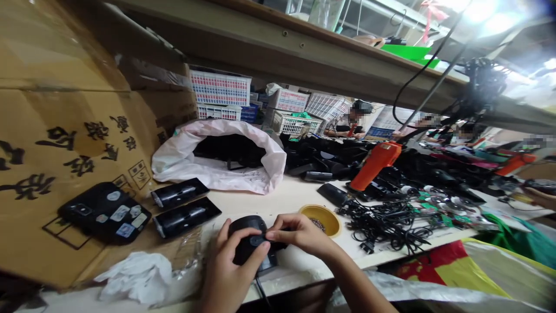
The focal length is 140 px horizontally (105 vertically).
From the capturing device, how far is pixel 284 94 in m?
2.365

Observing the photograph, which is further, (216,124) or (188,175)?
(188,175)

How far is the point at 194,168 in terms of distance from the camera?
44.4 cm

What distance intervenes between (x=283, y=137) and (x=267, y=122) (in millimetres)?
2013

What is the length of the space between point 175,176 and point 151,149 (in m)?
0.119

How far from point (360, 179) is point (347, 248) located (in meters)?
0.224

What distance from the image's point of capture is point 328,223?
1.196 feet

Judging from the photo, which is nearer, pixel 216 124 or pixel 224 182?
pixel 216 124

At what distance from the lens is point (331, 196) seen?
19.00 inches

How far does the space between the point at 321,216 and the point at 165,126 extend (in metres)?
0.605

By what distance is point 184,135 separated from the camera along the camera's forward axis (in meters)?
0.372

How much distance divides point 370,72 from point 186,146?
0.541 meters

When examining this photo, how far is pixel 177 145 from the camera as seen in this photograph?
376mm

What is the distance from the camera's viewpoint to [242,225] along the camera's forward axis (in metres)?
0.263

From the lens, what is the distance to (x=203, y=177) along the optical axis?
44.5cm

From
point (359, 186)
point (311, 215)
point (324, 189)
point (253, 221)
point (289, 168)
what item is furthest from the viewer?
point (289, 168)

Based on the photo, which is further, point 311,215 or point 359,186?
point 311,215

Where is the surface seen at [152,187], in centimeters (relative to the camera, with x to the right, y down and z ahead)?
(-34.9, 12.3, 38.6)

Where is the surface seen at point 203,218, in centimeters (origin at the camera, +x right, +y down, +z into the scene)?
(-17.9, 20.6, 33.6)

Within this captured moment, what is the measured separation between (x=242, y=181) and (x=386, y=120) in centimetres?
299.8

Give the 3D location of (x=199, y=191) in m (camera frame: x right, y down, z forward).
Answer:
(-0.227, 0.141, 0.404)

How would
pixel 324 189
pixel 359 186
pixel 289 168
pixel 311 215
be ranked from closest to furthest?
pixel 359 186 < pixel 311 215 < pixel 324 189 < pixel 289 168

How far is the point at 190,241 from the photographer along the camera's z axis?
28.4cm
